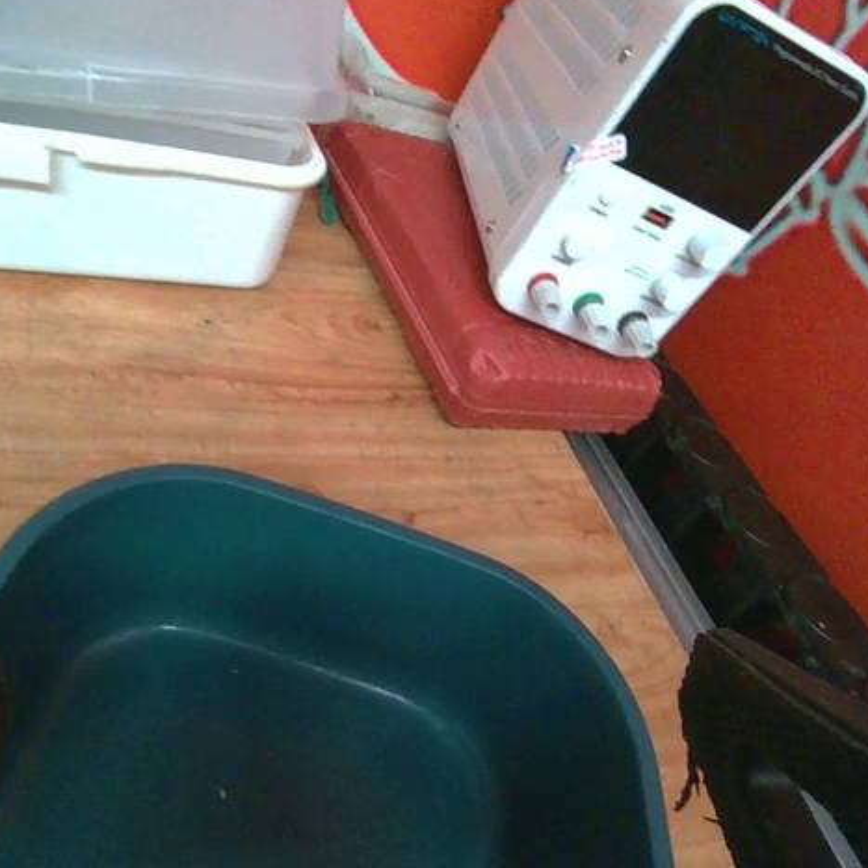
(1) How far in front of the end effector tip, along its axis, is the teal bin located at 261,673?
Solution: 9.4 centimetres
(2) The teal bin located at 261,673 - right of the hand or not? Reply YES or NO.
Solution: NO
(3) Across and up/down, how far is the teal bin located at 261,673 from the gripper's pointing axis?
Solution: 2.6 centimetres left, 10.0 centimetres down
